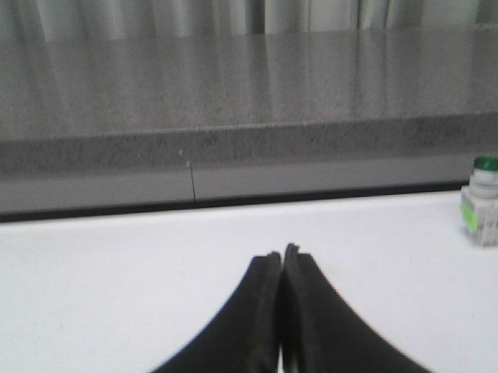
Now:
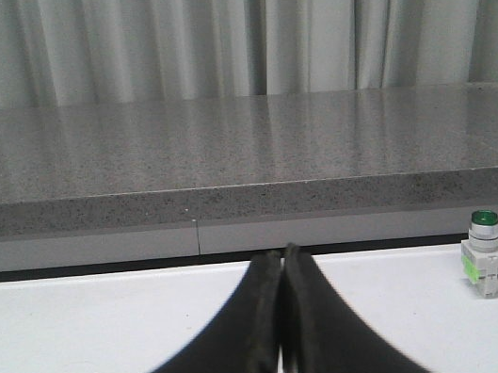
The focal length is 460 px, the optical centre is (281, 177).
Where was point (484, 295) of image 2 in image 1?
[482, 244]
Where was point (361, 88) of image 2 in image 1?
[364, 28]
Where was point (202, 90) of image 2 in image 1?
[197, 28]
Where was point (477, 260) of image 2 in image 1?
[477, 208]
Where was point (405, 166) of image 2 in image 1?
[408, 109]
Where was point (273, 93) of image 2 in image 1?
[271, 32]
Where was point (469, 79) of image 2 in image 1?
[477, 20]
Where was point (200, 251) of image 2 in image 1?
[194, 194]
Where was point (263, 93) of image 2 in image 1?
[260, 32]
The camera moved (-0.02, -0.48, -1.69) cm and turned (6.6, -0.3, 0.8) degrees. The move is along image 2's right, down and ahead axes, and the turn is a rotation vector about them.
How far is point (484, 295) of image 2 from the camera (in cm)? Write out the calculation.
Match in image 1: (482, 244)
Lens distortion: small
With the camera's turn undone = (482, 244) rotated by (-6.6, 0.3, -0.8) degrees = (491, 297)
Parallax in x = 491 - 484 = 7 px, too small to triangulate
Estimated depth ≈ 45.1 cm
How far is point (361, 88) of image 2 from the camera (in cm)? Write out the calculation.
Match in image 1: (364, 28)
Lens distortion: small
With the camera's turn undone = (364, 28) rotated by (-6.6, 0.3, -0.8) degrees = (362, 83)
Parallax in y = 83 - 88 = -5 px, too small to triangulate
Estimated depth ≈ 113.5 cm
